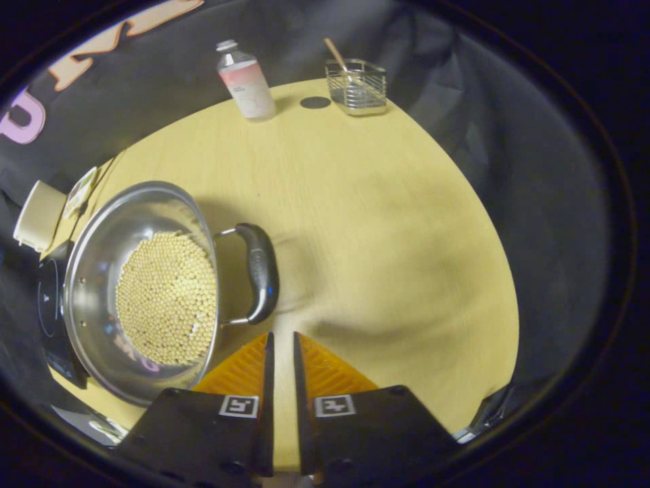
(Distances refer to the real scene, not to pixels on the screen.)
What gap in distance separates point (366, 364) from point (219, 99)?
601 millimetres

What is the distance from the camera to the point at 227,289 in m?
0.196

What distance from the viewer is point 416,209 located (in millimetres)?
220

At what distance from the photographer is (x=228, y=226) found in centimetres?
22.5

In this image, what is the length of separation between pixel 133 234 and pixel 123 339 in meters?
0.172

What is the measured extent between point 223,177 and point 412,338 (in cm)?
30.6

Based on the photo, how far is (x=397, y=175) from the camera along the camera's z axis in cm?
23.8

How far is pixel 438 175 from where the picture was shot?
23.6cm

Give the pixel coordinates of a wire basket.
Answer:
[357, 87]

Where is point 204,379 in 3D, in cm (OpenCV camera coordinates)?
(-5.3, 7.5, 7.3)

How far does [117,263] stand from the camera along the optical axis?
0.665 ft

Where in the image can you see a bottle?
[245, 81]

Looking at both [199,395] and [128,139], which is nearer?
[199,395]

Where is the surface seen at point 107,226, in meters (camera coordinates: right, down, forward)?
(-0.279, -0.031, 0.177)

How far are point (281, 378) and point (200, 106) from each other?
0.597 metres

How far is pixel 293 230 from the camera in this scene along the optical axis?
0.718ft

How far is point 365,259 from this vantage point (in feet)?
0.665

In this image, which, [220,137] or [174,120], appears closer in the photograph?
[220,137]

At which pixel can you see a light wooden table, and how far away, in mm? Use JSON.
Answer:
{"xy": [391, 224], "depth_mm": 215}

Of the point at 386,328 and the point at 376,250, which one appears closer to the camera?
the point at 386,328
